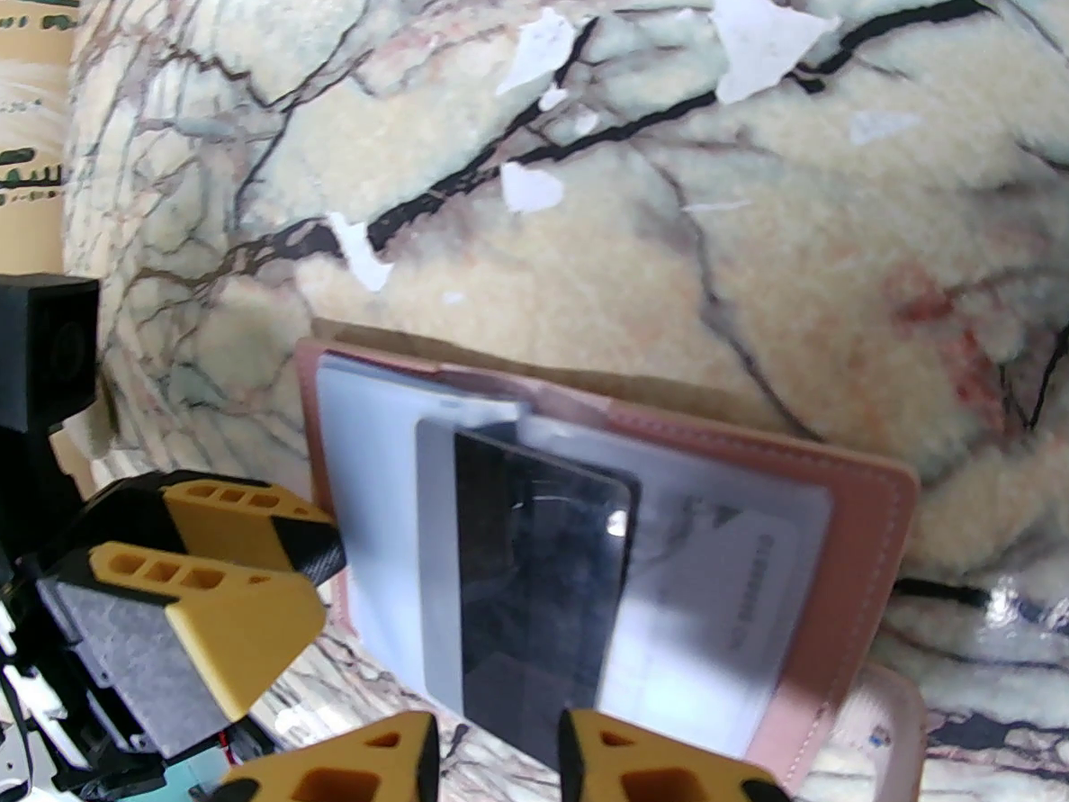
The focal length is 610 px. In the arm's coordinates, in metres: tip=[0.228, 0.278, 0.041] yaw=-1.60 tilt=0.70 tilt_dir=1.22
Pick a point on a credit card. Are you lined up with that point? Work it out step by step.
Credit card: at (534, 580)
Going straight down, the gripper lands at: (608, 607)
Error right in the image ≈ -0.018 m
Error up in the image ≈ 0.000 m
Image right, in the arm's axes = (cos(yaw), sin(yaw)) = (cos(-1.60), sin(-1.60)) = (-0.029, -1.000)
Image up, in the arm's axes = (-sin(yaw), cos(yaw)) = (1.000, -0.029)
Move = error right * image right + error up * image up = -0.018 * (-0.029, -1.000) + 0.000 * (1.000, -0.029) = (0.001, 0.018) m
Target = tip + move = (0.228, 0.278) + (0.001, 0.018) = (0.229, 0.296) m
Length of the move = sqrt(0.001^2 + 0.018^2) = 0.018 m
Lined up (within 0.02 m)? 0.018 < 0.02, so yes
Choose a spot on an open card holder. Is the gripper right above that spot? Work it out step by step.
Open card holder: at (853, 553)
Going straight down, the gripper lands at: (608, 607)
Error right in the image ≈ 0.043 m
Error up in the image ≈ 0.023 m
Image right, in the arm's axes = (cos(yaw), sin(yaw)) = (cos(-1.60), sin(-1.60)) = (-0.029, -1.000)
Image up, in the arm's axes = (-sin(yaw), cos(yaw)) = (1.000, -0.029)
Move = error right * image right + error up * image up = 0.043 * (-0.029, -1.000) + 0.023 * (1.000, -0.029) = (0.022, -0.044) m
Target = tip + move = (0.228, 0.278) + (0.022, -0.044) = (0.250, 0.234) m
Length of the move = sqrt(0.022^2 + (-0.044)^2) = 0.049 m
Lined up (within 0.02 m)? 0.049 >= 0.02, so no
